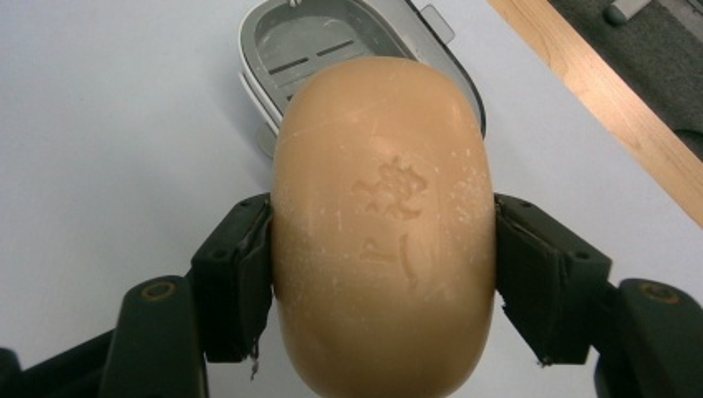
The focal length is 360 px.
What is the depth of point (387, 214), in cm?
7.1
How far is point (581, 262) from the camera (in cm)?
6.5
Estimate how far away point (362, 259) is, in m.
0.071
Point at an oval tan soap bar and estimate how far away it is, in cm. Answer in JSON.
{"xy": [383, 224], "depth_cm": 7.1}
